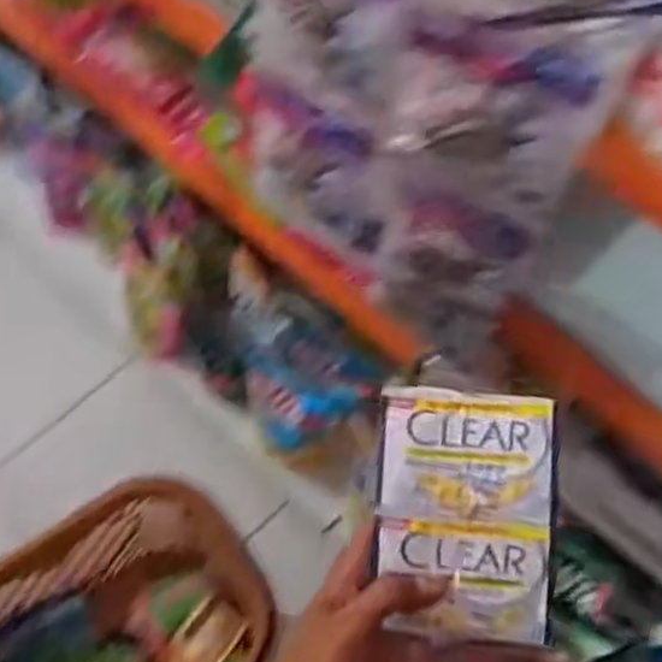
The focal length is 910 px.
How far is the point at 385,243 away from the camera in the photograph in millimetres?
584

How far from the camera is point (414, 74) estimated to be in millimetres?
455

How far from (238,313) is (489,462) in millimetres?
608

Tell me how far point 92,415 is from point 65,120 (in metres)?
0.38

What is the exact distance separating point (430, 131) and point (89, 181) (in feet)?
2.61

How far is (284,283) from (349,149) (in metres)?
0.47

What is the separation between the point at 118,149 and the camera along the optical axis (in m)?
1.15

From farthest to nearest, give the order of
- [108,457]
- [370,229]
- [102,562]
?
[108,457], [102,562], [370,229]

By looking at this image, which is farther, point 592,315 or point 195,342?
point 195,342

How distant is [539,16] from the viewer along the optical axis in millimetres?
375

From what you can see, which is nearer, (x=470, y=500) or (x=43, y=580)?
(x=470, y=500)

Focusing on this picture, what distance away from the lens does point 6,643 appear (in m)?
1.00

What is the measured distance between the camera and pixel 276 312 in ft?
3.35

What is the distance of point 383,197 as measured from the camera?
0.56 m

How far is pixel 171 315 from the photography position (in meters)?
1.12

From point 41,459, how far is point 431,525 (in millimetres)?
814

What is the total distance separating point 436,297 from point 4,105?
0.86 m

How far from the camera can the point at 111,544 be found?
108.4 centimetres

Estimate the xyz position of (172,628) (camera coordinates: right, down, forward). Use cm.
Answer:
(-18.5, 34.9, 105.3)

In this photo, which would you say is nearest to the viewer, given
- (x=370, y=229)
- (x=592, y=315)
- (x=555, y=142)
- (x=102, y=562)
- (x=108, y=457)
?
(x=555, y=142)

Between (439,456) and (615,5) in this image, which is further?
(439,456)

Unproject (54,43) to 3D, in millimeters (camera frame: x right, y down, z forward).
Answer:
(-304, -315, 1011)

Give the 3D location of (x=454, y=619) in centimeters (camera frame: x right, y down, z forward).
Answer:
(6.3, 14.8, 46.0)
